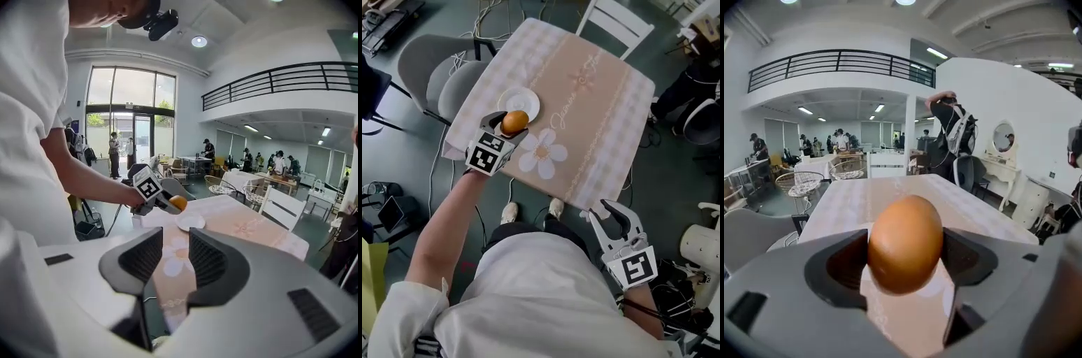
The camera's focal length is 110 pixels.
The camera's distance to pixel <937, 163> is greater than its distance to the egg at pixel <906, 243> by 1.15 m.
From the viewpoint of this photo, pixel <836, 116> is 4.62 m away.
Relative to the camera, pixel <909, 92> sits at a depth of 2.67 m.
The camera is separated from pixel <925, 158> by 2.15 m.
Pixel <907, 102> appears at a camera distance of 2.78 m.
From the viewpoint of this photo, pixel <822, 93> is 2.20 m away.
